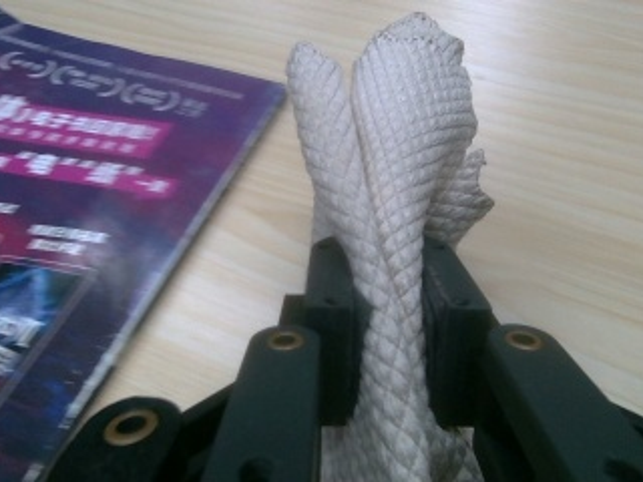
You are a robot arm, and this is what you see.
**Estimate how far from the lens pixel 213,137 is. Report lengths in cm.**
20.3 centimeters

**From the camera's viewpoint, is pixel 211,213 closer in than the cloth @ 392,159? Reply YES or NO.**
NO

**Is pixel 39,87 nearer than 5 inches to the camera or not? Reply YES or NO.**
NO

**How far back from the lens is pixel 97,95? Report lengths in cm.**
22.1 centimeters

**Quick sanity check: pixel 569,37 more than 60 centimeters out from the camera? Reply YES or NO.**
NO

